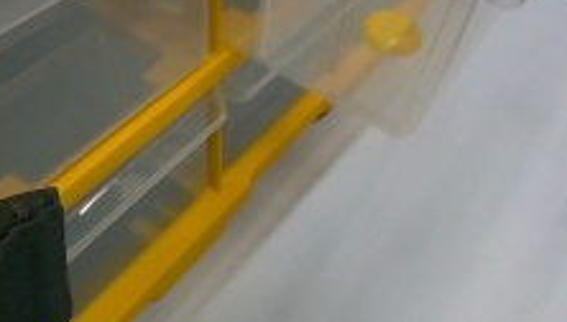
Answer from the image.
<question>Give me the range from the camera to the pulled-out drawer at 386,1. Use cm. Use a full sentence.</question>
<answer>The pulled-out drawer at 386,1 sits 17.6 cm from the camera.</answer>
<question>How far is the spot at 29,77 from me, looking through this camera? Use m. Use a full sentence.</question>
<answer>Along the camera's viewing axis, the spot at 29,77 is 0.155 m out.</answer>
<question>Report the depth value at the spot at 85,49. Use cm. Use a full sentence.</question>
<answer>The spot at 85,49 appears at a camera distance of 16.9 cm.</answer>
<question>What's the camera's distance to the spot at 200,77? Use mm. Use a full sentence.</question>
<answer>Measured from the camera, the spot at 200,77 is 225 mm away.</answer>
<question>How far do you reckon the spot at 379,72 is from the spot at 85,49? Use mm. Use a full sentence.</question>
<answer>Taking depth into account, the spot at 379,72 and the spot at 85,49 are 98 mm apart.</answer>
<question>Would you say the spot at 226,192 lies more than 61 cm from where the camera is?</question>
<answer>No</answer>
